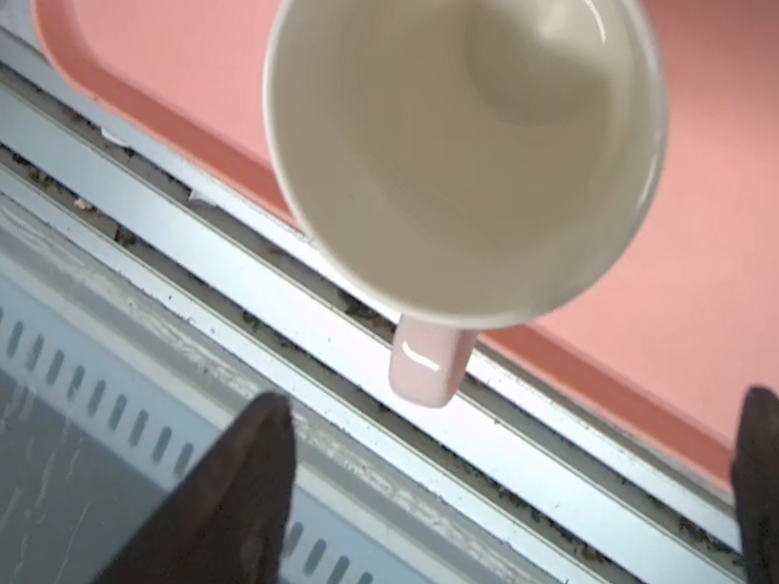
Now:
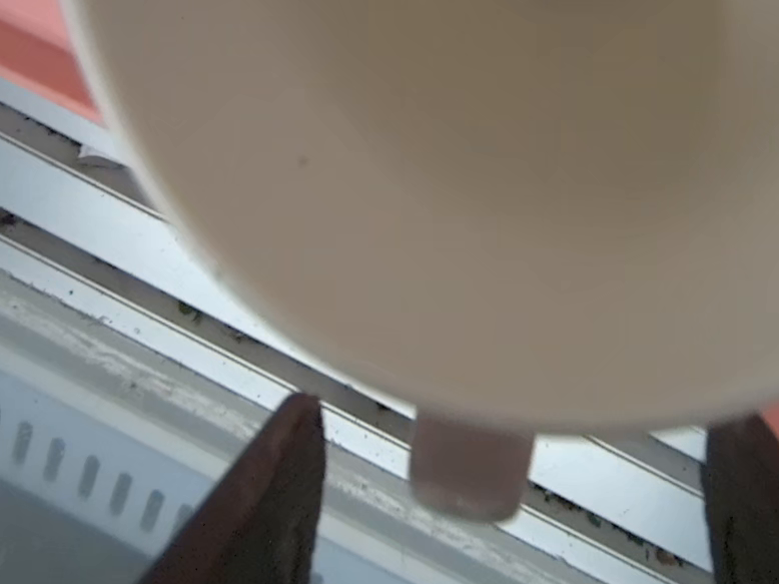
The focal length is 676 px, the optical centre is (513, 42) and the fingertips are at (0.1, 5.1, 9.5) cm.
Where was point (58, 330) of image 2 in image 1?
[157, 324]
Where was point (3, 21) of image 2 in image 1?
[154, 99]
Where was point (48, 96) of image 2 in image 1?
[178, 152]
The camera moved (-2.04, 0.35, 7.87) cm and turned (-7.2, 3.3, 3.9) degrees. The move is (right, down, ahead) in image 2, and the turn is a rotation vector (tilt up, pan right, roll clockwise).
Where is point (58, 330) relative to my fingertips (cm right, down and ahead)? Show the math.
In image 1: (157, 324)
Lens distortion: small
Without the rotation = (157, 324) rotated by (7.2, -3.3, -3.9) degrees = (141, 260)
Parallax in x = 141 - 58 = 83 px
Pixels from centre = 141 - 513 = -372 px
Depth = (focal length * move right - pixels from centre * move ahead) / parallax = (676 * (-2.04) - (-372) * 7.87) / 83 = (-1379.04 - (-2927.64)) / 83 = 1548.6 / 83 = 18.7 cm
Right of the camera ~ -12.6 cm
Down from the camera ~ 7.4 cm
Offset = (right, down, depth) - fingertips = (-12.6, 7.4, 18.7) - (0.1, 5.1, 9.5) = (-12.7, 2.3, 9.2) cm
Is that point where the fingertips would close? no
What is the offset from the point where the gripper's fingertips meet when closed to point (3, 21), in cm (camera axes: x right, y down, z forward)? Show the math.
In image 1: (154, 99)
Lens distortion: small
Without the rotation = (154, 99) rotated by (7.2, -3.3, -3.9) degrees = (106, 41)
Parallax in x = 106 - 3 = 103 px
Pixels from centre = 106 - 513 = -407 px
Depth = (focal length * move right - pixels from centre * move ahead) / parallax = (676 * (-2.04) - (-407) * 7.87) / 103 = (-1379.04 - (-3203.09)) / 103 = 1824.05 / 103 = 17.7 cm
Right of the camera = (x - centre x) * depth / focal length = (3 - 513) * 17.7 / 676 = -13.4 cm
Down from the camera = (y - centre y) * depth / focal length = (21 - 42) * 17.7 / 676 = -0.5 cm
Offset = (right, down, depth) - fingertips = (-13.4, -0.5, 17.7) - (0.1, 5.1, 9.5) = (-13.5, -5.6, 8.2) cm
Is that point where the fingertips would close? no
